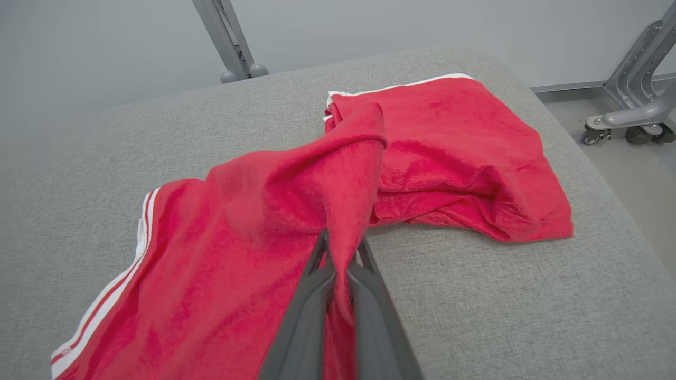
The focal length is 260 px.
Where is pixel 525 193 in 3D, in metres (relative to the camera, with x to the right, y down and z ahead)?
(0.131, -0.012, 0.180)

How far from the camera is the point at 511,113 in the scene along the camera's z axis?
0.231 metres

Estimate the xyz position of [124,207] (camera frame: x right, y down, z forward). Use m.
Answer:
(-0.203, -0.003, 0.244)

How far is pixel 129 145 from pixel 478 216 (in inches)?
14.71

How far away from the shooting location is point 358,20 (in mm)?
554

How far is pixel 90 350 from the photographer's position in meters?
0.159

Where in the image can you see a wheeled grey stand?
(628, 116)

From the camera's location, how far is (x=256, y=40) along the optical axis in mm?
576

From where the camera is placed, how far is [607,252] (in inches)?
7.31

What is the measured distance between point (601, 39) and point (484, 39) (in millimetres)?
317

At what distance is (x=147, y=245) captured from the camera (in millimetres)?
196

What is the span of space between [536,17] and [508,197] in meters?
0.674

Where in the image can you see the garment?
(253, 237)

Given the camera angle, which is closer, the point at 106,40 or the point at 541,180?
the point at 541,180

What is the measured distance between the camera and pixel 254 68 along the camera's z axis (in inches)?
24.25

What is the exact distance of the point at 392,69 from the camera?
1.103 feet

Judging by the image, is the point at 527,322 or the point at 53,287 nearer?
the point at 527,322

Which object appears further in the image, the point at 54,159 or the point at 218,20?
the point at 218,20

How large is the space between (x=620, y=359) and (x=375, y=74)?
348 mm
